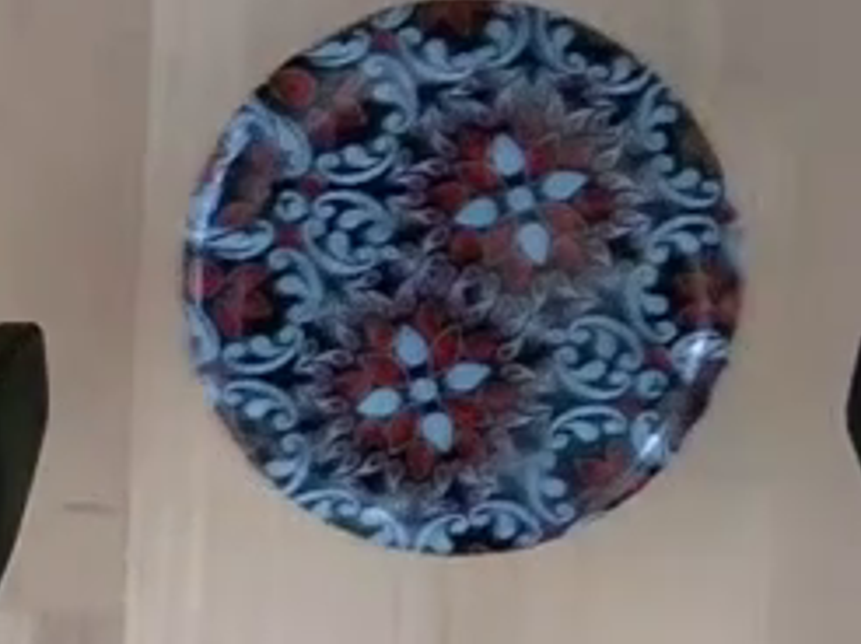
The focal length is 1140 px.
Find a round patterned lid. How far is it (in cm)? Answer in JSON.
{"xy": [463, 253], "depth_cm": 12.1}
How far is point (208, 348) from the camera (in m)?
0.124
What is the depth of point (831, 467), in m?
0.163
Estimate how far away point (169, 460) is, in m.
0.164
